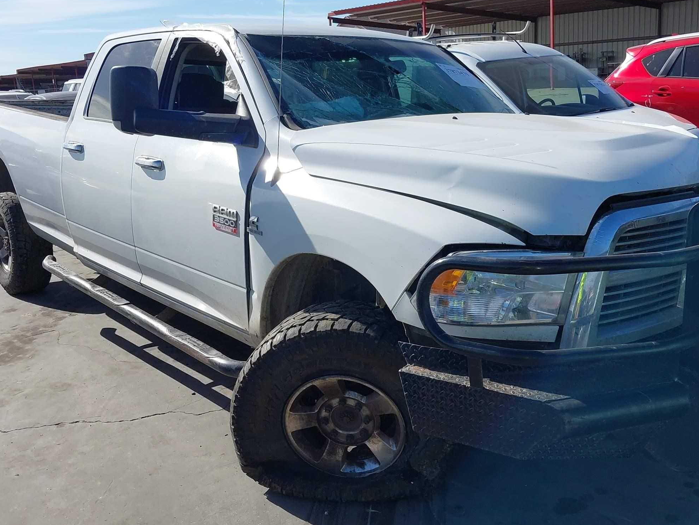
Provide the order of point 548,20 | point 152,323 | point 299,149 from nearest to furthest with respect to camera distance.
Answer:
point 299,149 → point 152,323 → point 548,20

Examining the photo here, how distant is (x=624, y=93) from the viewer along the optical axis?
9286mm

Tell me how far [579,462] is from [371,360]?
1235 millimetres

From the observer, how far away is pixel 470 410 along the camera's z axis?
233cm

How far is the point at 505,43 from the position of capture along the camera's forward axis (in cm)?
798

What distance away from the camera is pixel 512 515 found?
290 centimetres

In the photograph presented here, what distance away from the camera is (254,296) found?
3200mm

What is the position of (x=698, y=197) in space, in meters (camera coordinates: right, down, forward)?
(1.25, -0.23, 2.62)

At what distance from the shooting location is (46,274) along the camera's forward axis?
20.3ft

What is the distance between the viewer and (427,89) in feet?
12.5

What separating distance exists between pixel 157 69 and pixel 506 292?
252cm

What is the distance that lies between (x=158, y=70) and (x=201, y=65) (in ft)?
0.95

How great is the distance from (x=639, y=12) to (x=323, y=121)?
990 inches

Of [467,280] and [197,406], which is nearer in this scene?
[467,280]

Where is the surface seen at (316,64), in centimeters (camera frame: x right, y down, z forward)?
(-16, -95, 356)

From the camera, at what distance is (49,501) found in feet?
10.6

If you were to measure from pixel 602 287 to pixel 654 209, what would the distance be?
37cm

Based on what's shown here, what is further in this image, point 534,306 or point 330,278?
point 330,278

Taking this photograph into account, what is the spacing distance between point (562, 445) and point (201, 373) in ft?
8.81

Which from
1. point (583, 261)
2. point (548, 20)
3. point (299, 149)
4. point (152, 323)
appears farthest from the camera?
point (548, 20)

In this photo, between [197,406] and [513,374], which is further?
[197,406]

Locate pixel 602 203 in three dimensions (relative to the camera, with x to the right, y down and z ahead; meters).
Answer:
(0.81, -0.19, 2.36)

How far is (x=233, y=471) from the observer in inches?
133
